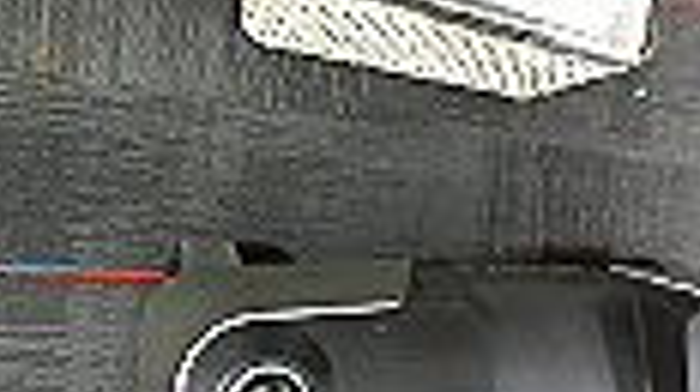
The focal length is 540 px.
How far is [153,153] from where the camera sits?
57.6 cm

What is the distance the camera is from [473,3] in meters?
0.487

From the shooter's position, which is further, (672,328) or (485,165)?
(485,165)

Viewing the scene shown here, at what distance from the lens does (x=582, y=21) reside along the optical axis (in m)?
0.434

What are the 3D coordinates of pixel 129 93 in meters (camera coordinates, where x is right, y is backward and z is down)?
(-0.228, -0.568, -0.106)

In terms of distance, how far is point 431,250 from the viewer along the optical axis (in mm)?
691

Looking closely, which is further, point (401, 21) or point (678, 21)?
point (678, 21)

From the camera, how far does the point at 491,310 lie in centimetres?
45.8

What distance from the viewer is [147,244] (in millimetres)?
571

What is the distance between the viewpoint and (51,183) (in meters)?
0.541

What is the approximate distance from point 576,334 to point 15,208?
0.550 metres

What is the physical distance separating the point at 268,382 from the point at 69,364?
0.330m

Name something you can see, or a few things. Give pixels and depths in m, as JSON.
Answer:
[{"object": "basket", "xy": [449, 15], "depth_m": 0.497}]

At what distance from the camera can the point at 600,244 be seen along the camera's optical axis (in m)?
0.786

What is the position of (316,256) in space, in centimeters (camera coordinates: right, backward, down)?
(-3.9, -63.9, 7.2)

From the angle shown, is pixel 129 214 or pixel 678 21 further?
pixel 678 21

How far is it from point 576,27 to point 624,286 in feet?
0.821

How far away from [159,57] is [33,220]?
21.0cm
